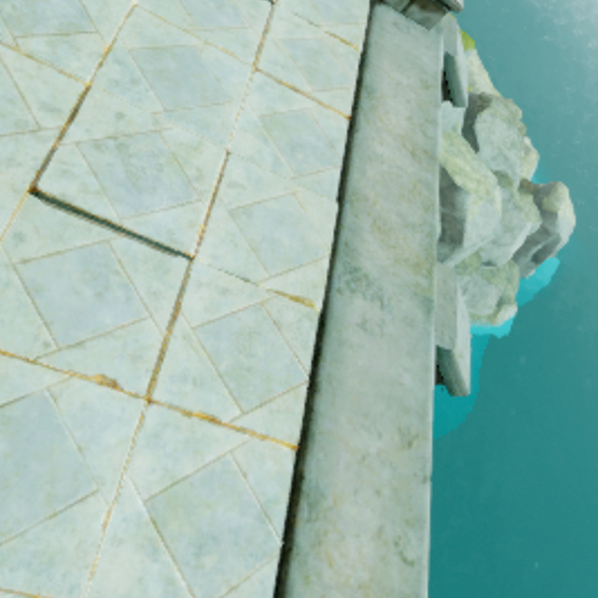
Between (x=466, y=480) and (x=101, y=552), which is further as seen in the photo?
(x=466, y=480)

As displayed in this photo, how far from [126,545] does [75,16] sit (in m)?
3.10

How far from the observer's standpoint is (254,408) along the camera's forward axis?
3.97 metres

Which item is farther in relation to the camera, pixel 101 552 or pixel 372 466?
pixel 372 466

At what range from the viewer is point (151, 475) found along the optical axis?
11.8ft

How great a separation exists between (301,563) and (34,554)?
117cm

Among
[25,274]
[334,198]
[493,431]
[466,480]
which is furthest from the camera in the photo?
[493,431]

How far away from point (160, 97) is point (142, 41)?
471 mm

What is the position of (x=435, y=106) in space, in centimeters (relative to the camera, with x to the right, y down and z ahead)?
(119, -167, 592)

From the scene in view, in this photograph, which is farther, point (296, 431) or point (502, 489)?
point (502, 489)

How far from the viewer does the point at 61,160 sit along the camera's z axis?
4.03 metres

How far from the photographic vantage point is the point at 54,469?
11.2 ft

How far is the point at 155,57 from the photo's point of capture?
4712 millimetres

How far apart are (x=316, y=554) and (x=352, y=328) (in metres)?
1.27

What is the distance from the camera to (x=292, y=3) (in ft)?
18.6

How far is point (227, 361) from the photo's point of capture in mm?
4016

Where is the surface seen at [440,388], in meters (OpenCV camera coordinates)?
(7.37, 4.33, 37.21)

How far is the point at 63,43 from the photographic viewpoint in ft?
14.4

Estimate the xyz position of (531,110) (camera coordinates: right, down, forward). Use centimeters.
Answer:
(2097, -1686, 6039)

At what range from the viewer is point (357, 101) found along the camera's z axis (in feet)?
17.9

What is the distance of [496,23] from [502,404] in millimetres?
38285

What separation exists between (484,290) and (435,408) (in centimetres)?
650

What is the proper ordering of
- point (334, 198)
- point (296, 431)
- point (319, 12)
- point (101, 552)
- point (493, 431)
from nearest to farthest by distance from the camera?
point (101, 552)
point (296, 431)
point (334, 198)
point (319, 12)
point (493, 431)
